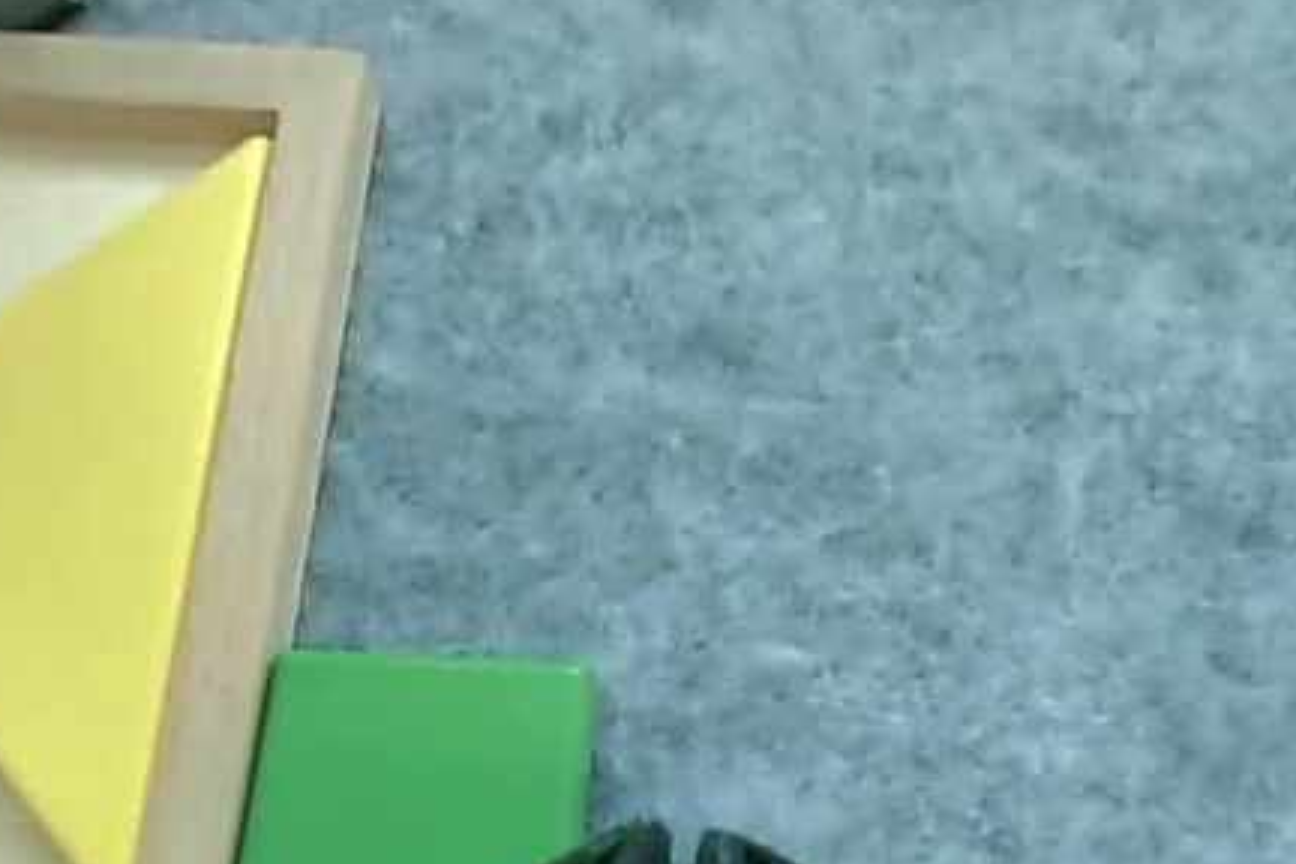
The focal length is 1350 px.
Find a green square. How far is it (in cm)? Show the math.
Position in the image: (409, 799)
Edges: (250, 812), (586, 827)
Span in pixels = sqrt((586 - 250)**2 + (827 - 812)**2) = 336 px
Real span ~ 3.6 cm
Depth = focal length * real span / span in pixels = 1350 * 3.6 / 336 = 14.5 cm
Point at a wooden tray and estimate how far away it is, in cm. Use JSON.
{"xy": [322, 277], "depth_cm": 16.7}
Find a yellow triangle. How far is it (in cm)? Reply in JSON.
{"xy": [34, 520], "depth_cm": 15.3}
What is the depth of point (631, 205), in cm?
17.7
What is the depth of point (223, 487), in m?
0.16
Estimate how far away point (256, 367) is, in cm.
16.1
